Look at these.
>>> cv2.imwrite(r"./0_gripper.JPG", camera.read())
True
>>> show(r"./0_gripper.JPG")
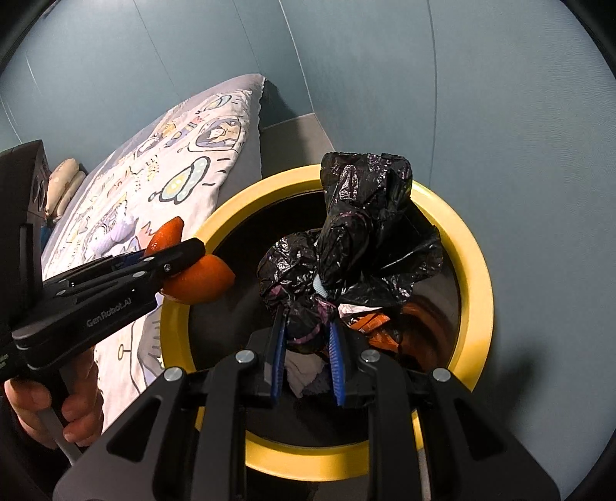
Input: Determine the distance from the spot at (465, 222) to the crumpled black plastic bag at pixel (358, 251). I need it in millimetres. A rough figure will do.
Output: Approx. 221 mm
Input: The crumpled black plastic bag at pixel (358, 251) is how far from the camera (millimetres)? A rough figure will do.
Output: Approx. 104 mm
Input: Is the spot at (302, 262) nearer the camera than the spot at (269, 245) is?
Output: Yes
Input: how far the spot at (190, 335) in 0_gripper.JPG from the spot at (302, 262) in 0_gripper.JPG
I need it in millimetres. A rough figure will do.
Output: Approx. 140 mm
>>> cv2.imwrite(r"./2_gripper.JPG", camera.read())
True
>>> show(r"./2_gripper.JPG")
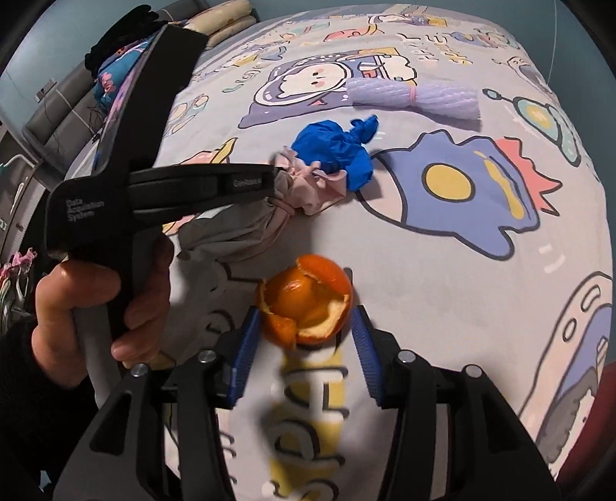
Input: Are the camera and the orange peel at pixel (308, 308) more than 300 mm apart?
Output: No
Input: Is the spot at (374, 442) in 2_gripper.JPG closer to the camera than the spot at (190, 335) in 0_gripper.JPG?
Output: Yes
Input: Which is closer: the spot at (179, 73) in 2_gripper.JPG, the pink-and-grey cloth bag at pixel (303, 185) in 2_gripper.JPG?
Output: The spot at (179, 73) in 2_gripper.JPG
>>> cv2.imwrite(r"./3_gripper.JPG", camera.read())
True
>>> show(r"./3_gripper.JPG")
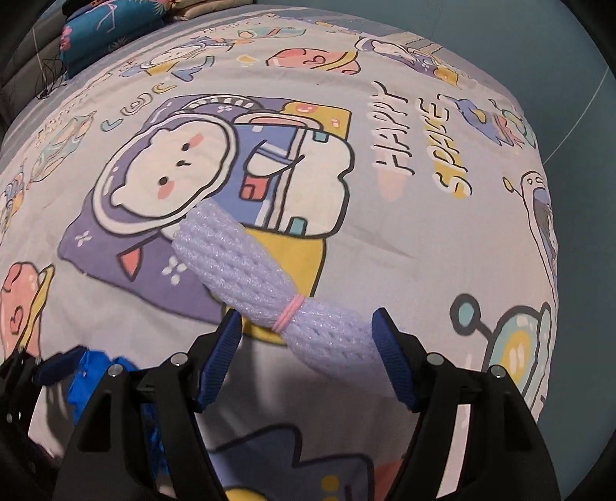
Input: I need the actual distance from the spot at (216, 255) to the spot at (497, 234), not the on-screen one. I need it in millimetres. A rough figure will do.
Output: Approx. 239 mm
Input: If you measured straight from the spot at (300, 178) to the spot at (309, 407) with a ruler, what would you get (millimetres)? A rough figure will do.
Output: Approx. 159 mm
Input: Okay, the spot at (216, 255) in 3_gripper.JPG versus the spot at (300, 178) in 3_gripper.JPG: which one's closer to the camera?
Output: The spot at (216, 255) in 3_gripper.JPG
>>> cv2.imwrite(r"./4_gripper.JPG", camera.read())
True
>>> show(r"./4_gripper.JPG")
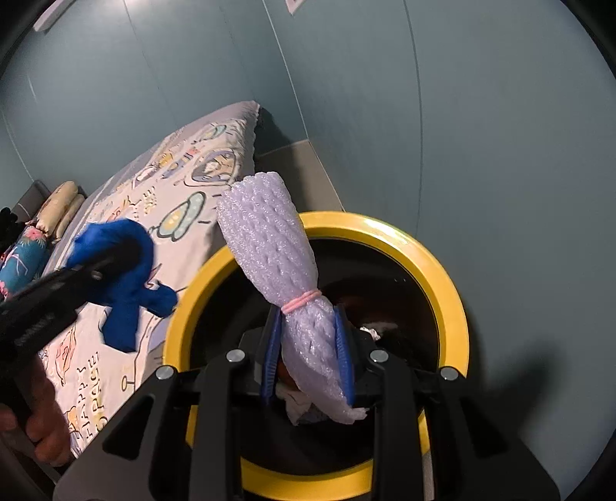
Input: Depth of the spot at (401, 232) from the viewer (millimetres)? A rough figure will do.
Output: Approx. 208 mm
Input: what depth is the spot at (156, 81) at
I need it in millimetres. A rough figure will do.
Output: Approx. 1047 mm
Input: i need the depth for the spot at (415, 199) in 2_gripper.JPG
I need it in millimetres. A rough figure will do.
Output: Approx. 164 mm
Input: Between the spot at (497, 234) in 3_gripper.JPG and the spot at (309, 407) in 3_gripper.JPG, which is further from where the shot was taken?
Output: The spot at (497, 234) in 3_gripper.JPG
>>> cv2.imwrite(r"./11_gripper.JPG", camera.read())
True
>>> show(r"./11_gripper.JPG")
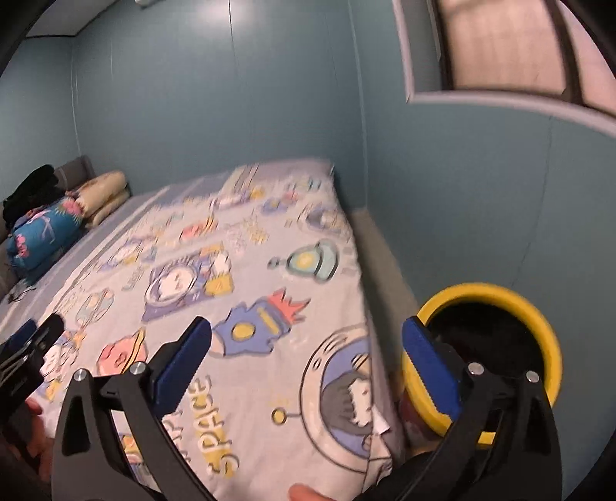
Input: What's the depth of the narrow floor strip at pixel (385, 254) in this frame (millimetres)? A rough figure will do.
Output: Approx. 1345 mm
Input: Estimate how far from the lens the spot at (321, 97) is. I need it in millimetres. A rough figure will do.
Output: Approx. 1402 mm
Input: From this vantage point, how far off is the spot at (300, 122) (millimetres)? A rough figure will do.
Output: Approx. 1503 mm
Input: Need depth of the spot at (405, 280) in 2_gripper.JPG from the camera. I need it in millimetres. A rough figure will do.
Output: Approx. 138 mm
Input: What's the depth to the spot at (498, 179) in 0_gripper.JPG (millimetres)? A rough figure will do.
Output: Approx. 157 mm
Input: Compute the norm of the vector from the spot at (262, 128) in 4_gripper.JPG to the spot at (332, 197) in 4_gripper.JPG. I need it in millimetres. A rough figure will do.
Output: Approx. 857 mm
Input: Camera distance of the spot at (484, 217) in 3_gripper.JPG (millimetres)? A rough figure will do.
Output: Approx. 179 mm
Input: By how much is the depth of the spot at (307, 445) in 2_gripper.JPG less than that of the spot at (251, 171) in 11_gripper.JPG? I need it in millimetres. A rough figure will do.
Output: 1362 mm
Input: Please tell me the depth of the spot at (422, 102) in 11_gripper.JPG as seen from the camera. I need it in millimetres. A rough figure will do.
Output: Approx. 642 mm
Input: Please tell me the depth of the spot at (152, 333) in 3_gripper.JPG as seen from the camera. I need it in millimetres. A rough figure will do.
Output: Approx. 121 mm
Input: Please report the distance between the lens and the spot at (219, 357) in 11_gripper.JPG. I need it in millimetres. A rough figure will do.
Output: Approx. 356 mm
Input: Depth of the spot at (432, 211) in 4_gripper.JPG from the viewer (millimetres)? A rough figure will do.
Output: Approx. 273 mm
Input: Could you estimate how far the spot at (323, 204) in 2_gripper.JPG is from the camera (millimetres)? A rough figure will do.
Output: Approx. 179 mm
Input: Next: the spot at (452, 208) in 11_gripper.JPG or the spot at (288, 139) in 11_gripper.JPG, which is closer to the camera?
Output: The spot at (452, 208) in 11_gripper.JPG
